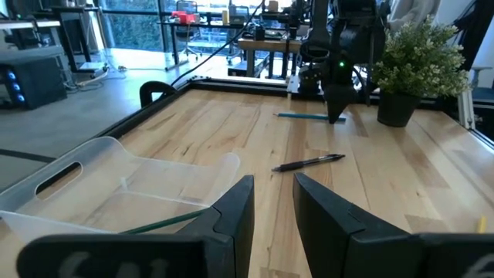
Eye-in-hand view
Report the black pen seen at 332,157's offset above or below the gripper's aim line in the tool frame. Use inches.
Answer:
Go 4.8 in down.
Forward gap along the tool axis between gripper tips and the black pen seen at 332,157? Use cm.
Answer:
Around 30.7 cm forward.
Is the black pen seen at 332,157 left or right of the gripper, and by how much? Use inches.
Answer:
It's 5.3 in right.
